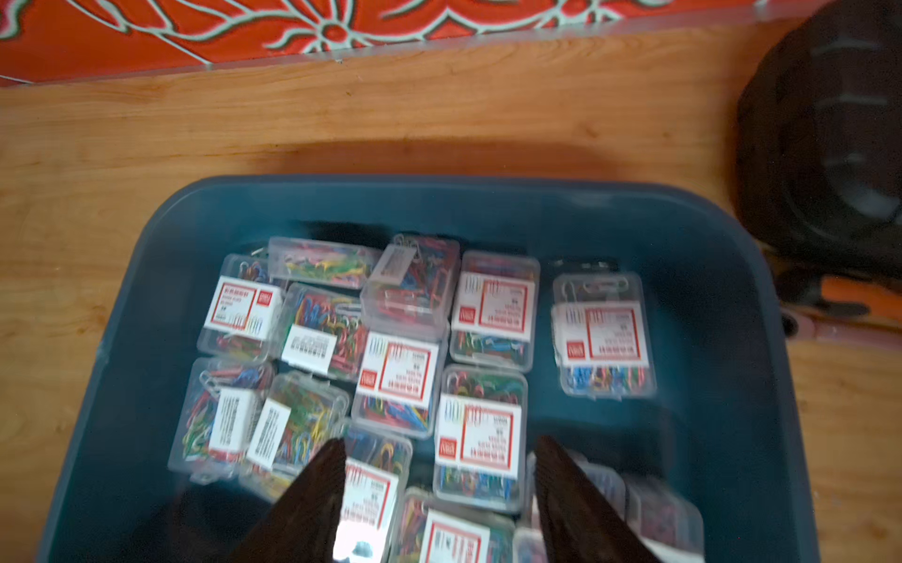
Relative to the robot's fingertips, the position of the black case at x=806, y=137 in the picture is higher.
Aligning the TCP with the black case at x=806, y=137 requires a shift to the right.
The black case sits 17.3 centimetres from the camera.
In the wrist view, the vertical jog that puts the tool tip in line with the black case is 7.4 centimetres up.
